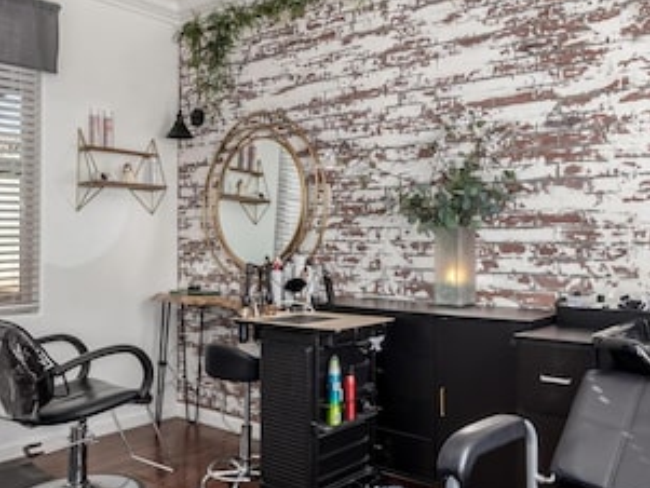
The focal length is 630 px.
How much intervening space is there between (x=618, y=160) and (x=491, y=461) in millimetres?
1491

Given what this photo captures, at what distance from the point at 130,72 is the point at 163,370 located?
86.7 inches

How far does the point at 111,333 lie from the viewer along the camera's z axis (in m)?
4.59

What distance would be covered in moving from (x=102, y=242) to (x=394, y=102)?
90.7 inches

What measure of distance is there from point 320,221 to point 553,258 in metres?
1.54

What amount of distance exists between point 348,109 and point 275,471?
213cm

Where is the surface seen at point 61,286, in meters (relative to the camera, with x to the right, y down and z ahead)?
(-1.71, 0.27, 4.33)

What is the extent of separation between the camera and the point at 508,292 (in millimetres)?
3175

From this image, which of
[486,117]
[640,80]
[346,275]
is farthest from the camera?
[346,275]

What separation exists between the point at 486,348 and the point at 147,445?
251cm

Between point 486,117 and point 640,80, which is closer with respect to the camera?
point 640,80

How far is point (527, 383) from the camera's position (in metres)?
2.54

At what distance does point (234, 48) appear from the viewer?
4598 millimetres

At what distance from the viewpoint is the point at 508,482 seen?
2.76m

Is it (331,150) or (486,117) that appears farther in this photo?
(331,150)

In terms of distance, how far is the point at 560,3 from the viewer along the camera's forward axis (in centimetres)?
297

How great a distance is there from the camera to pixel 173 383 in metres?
4.94

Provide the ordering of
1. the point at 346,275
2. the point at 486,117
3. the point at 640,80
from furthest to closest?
the point at 346,275, the point at 486,117, the point at 640,80

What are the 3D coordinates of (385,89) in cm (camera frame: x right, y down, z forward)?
(37, -91, 368)

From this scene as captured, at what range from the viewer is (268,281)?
388 centimetres

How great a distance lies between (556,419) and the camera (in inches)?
96.9

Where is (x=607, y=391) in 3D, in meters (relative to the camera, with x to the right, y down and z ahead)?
(0.93, 0.48, 1.99)

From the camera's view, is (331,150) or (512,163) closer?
(512,163)
